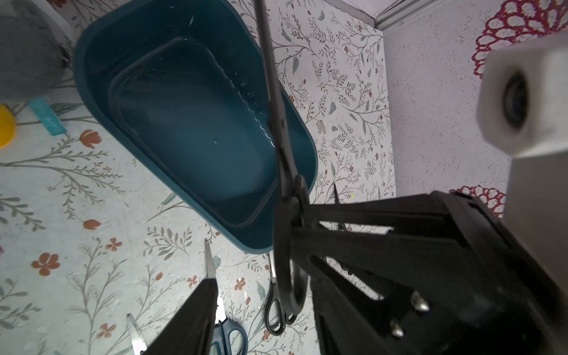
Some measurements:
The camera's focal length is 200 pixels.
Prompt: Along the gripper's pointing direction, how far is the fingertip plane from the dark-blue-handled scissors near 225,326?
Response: That'd be 8.0 centimetres.

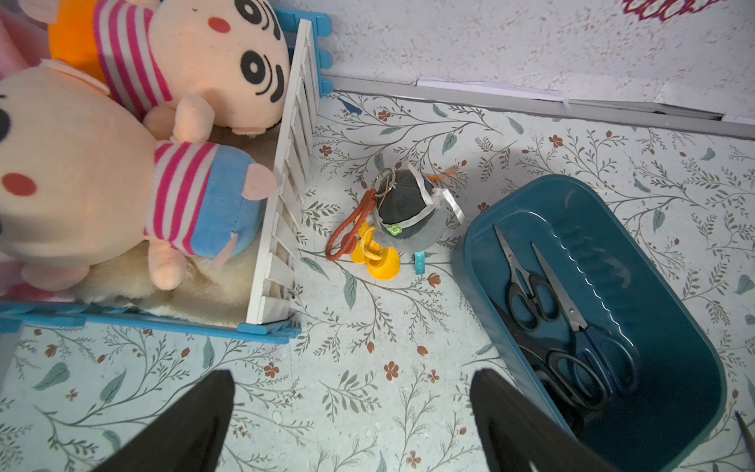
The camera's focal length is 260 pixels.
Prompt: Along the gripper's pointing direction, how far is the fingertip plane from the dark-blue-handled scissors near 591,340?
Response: That'd be 14.1 centimetres.

